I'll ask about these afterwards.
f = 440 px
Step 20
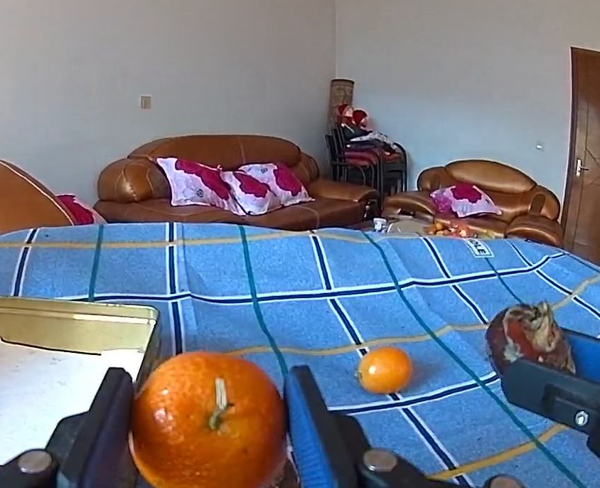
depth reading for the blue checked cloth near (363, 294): 0.45 m
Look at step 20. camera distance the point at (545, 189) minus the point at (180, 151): 0.69 m
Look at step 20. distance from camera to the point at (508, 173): 3.61 m
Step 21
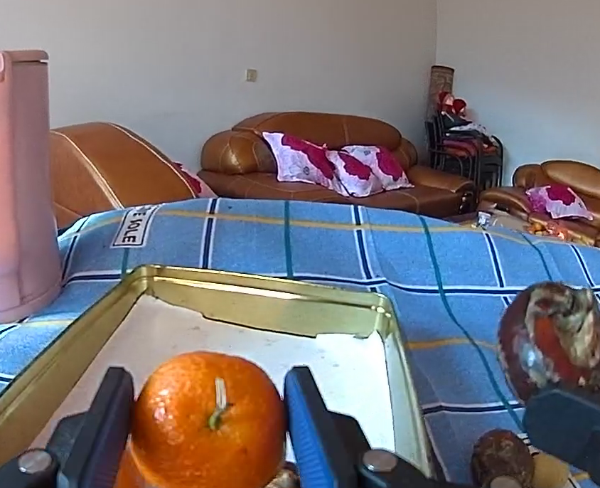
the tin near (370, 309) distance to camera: 0.32 m
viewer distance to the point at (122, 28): 2.17 m
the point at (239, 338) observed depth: 0.32 m
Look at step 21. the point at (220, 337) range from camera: 0.32 m
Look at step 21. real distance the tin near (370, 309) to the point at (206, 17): 2.75 m
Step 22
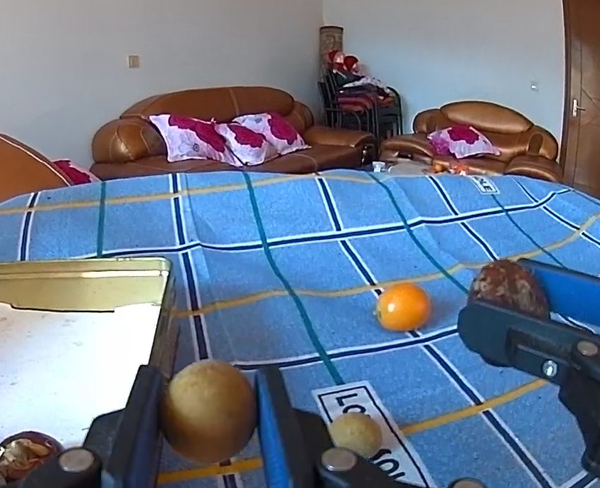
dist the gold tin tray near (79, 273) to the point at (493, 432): 0.30 m
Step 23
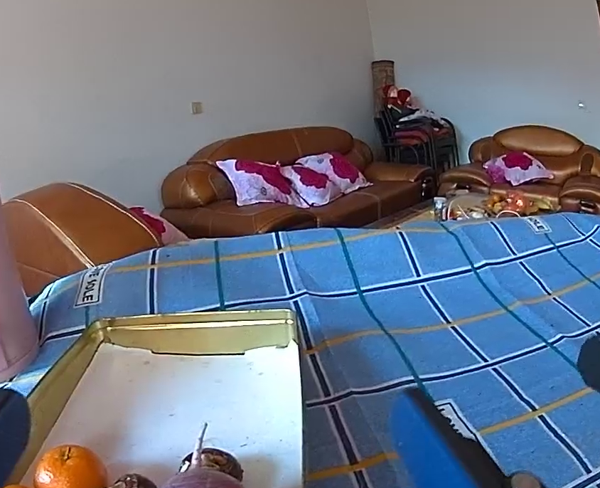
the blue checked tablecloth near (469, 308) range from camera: 0.46 m
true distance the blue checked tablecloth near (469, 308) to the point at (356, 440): 0.24 m
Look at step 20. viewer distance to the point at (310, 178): 3.82 m
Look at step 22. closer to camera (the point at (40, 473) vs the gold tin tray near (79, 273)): the point at (40, 473)
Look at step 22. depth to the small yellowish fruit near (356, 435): 0.19 m
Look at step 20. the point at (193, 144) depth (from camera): 2.96 m
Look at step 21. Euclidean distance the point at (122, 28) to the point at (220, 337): 2.48 m
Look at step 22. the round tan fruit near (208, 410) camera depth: 0.10 m
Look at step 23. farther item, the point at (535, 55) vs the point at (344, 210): the point at (535, 55)
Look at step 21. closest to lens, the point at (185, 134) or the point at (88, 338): the point at (88, 338)
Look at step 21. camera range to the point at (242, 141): 2.65 m
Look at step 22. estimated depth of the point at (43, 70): 2.13 m
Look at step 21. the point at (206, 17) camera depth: 2.53 m
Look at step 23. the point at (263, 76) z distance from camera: 3.41 m
